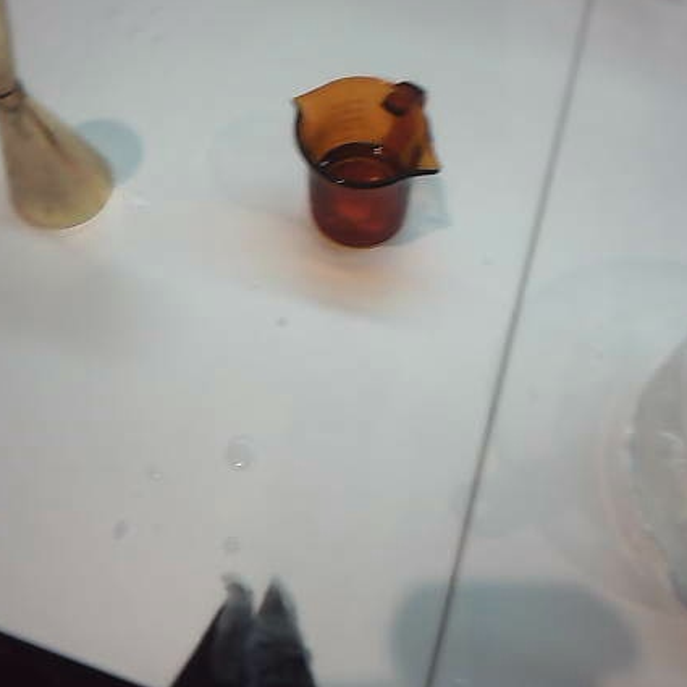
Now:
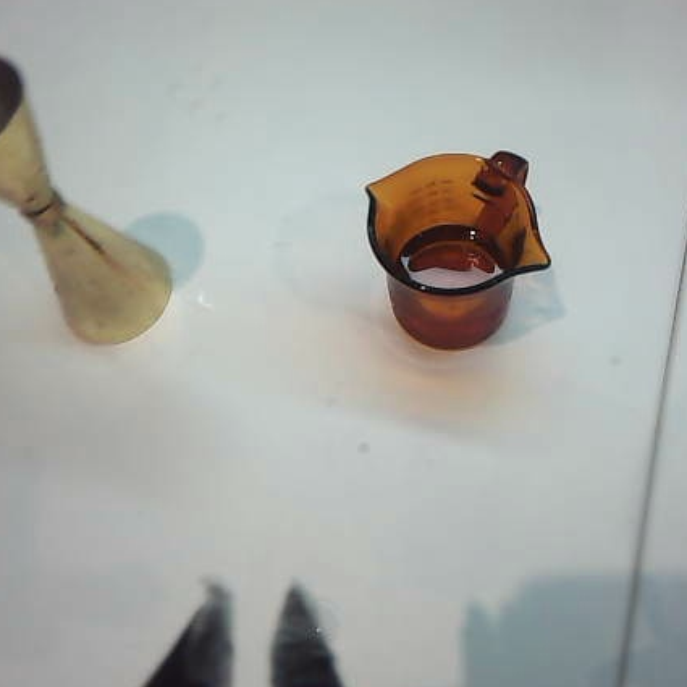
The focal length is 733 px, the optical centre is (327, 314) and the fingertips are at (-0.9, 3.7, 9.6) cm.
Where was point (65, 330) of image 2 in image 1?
[13, 215]
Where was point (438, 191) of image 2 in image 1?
[353, 110]
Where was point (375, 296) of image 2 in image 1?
[295, 201]
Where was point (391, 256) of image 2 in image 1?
[314, 159]
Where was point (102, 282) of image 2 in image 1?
[53, 168]
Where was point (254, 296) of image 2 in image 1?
[188, 196]
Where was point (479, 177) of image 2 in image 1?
[386, 99]
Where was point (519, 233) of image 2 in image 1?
[417, 146]
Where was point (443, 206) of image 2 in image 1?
[357, 124]
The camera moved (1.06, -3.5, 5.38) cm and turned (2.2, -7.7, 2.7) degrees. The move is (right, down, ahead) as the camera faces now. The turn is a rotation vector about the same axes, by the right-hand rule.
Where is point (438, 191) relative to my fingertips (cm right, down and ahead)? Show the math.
Match in image 1: (353, 110)
Lens distortion: small
Without the rotation = (353, 110) rotated by (-2.2, 7.7, -2.7) degrees = (443, 134)
Shift in y = 134 − 191 = -57 px
Pixels from centre = 134 − 314 = -180 px
Depth = (focal length × move down − pixels from centre × move ahead) / shift = (733 × (-3.5) − (-180) × 5.38) / (-57) = (-2565.5 − (-968.4)) / (-57) = -1597.1 / (-57) = 28.0 cm
Right of the camera = (x − centre x) × depth / focal length = (438 − 327) × 28.0 / 733 = 4.2 cm
Down from the camera = (y − centre y) × depth / focal length = (191 − 314) × 28.0 / 733 = -4.7 cm
Offset = (right, down, depth) − fingertips = (4.2, -4.7, 28.0) − (-0.9, 3.7, 9.6) = (5.1, -8.4, 18.4) cm
Between the fingers? no
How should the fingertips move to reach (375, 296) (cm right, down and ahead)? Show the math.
Match in image 1: (295, 201)
Lens distortion: small
Without the rotation = (295, 201) rotated by (-2.2, 7.7, -2.7) degrees = (389, 229)
Shift in y = 229 − 296 = -67 px
Pixels from centre = 229 − 314 = -85 px
Depth = (focal length × move down − pixels from centre × move ahead) / shift = (733 × (-3.5) − (-85) × 5.38) / (-67) = (-2565.5 − (-457.3)) / (-67) = -2108.2 / (-67) = 31.5 cm
Right of the camera = (x − centre x) × depth / focal length = (375 − 327) × 31.5 / 733 = 2.1 cm
Down from the camera = (y − centre y) × depth / focal length = (296 − 314) × 31.5 / 733 = -0.8 cm
Offset = (right, down, depth) − fingertips = (2.1, -0.8, 31.5) − (-0.9, 3.7, 9.6) = (3.0, -4.5, 21.9) cm
Between the fingers? no
